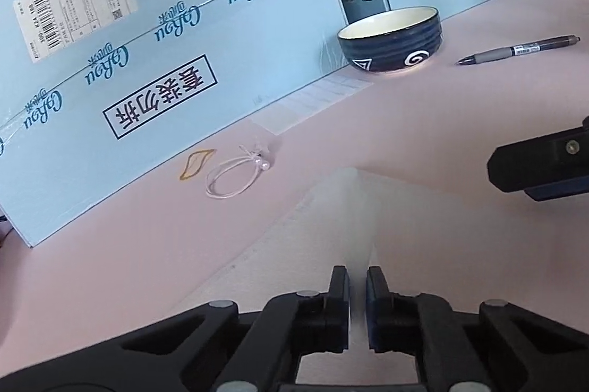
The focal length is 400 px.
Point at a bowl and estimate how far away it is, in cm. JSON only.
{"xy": [390, 39], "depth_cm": 37.3}
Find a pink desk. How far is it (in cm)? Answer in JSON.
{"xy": [511, 261], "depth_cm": 17.6}
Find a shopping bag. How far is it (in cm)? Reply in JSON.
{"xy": [309, 229], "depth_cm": 23.9}
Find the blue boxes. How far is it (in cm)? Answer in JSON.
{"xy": [139, 49], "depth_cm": 35.9}
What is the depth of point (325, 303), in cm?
10.7
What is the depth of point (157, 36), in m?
0.36
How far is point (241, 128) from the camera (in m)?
0.42
